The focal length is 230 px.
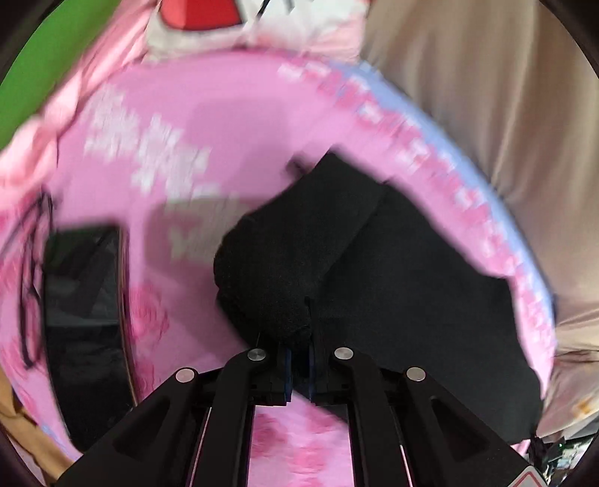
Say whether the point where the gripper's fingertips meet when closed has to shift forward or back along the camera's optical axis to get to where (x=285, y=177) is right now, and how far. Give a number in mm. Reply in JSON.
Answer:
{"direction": "forward", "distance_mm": 54}

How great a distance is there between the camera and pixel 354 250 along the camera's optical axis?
16.0 cm

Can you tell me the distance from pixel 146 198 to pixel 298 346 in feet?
0.465

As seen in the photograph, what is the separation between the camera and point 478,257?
10.75 inches

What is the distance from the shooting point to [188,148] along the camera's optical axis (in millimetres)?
160

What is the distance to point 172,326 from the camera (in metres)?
0.120

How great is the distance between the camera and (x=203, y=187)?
155 millimetres

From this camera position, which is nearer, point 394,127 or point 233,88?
point 233,88

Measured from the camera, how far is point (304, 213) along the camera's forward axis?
13.3 centimetres

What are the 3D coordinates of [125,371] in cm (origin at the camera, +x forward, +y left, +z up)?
(9.6, 10.5, -7.2)

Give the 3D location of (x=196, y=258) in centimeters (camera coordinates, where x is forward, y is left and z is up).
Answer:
(13.9, 6.7, -0.5)

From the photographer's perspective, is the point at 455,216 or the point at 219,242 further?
the point at 455,216

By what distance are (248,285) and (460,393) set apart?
23.4 centimetres

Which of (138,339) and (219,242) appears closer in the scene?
(138,339)

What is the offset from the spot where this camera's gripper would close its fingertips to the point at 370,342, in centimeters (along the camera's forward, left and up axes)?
(1.7, -4.9, -2.9)

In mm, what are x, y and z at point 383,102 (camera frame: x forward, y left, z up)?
(311, -138, 248)

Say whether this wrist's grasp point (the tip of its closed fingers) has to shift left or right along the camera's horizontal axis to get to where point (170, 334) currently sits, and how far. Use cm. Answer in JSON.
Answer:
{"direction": "left", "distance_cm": 7.8}

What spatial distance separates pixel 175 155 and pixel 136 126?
61 millimetres

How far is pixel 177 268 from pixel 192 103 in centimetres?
16.4

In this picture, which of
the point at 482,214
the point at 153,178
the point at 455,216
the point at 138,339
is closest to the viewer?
the point at 138,339

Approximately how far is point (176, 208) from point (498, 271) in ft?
1.539

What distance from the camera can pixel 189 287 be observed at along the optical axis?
0.132m

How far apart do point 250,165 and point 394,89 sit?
403mm

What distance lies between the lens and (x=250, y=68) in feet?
0.730

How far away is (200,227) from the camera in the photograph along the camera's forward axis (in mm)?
146

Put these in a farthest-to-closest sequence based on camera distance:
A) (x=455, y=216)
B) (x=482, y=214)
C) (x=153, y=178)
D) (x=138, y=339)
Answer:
(x=482, y=214), (x=455, y=216), (x=153, y=178), (x=138, y=339)

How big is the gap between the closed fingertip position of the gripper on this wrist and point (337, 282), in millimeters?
34
